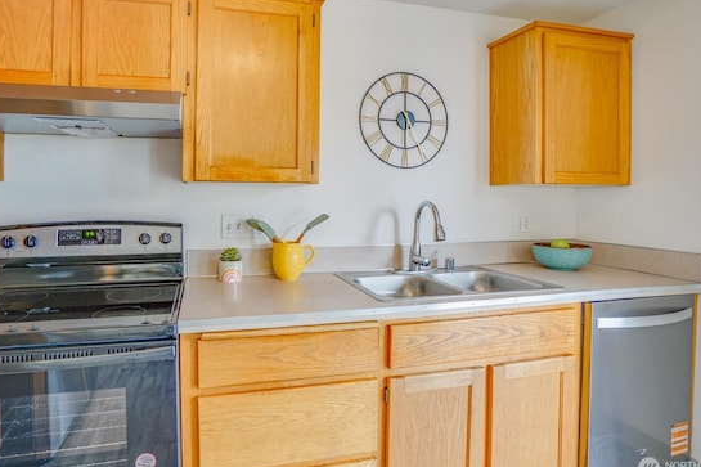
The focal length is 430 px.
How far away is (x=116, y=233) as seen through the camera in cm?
185

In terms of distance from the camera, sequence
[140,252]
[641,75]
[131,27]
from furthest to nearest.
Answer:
[641,75] > [140,252] > [131,27]

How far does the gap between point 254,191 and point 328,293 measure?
0.69 m

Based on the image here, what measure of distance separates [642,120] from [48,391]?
2.77 m

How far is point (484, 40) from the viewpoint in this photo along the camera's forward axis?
241cm

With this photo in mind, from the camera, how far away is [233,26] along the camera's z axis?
5.61 ft

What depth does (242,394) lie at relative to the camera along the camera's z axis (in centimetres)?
141

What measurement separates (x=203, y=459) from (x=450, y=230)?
1.61m

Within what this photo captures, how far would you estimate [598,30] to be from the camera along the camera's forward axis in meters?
2.22

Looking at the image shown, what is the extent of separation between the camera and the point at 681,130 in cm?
207

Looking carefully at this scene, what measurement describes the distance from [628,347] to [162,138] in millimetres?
2204

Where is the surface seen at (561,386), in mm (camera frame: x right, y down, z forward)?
(844, 613, 1801)

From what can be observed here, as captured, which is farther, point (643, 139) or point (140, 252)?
point (643, 139)

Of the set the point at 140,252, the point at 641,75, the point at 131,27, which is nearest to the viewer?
the point at 131,27

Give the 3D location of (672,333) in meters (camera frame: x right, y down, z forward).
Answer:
(1.39, 0.43, 1.95)

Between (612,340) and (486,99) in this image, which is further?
(486,99)

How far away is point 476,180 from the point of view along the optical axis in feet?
8.03

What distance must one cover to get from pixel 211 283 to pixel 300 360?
25.5 inches

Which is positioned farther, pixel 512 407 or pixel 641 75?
pixel 641 75

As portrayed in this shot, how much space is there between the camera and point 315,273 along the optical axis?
215 cm

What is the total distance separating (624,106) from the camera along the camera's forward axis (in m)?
2.29

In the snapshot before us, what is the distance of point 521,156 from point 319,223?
3.55 feet

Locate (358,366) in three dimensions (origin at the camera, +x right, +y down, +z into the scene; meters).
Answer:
(0.02, 0.46, 1.53)
